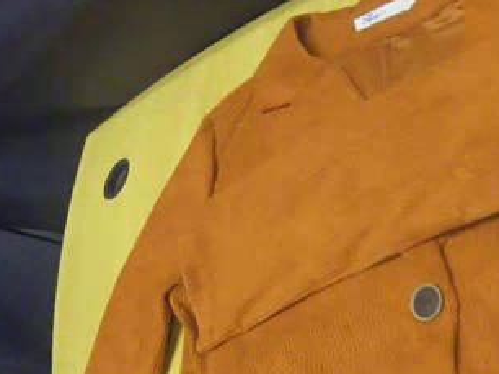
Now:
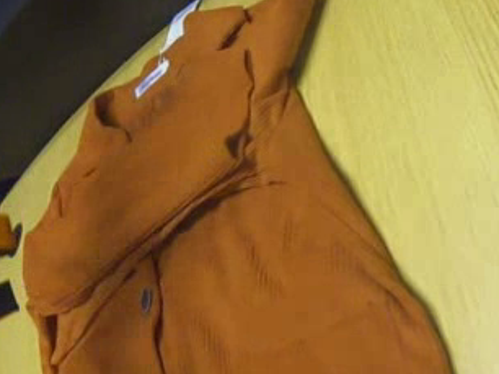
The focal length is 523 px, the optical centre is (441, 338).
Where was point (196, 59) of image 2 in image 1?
[487, 6]
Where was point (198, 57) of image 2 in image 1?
[490, 5]
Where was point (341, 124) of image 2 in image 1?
out of view
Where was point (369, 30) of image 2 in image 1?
out of view
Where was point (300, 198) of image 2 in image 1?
out of view
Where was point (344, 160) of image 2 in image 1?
out of view
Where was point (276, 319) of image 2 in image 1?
out of view
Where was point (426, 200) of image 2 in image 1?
out of view
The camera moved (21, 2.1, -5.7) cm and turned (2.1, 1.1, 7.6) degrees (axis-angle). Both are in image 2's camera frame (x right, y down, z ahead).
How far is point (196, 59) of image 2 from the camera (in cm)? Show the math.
In image 1: (487, 6)
Lens distortion: too large to triangulate
Estimated depth ≈ 37.5 cm
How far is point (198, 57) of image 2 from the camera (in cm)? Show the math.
In image 1: (490, 5)
Lens distortion: too large to triangulate
Estimated depth ≈ 37.4 cm
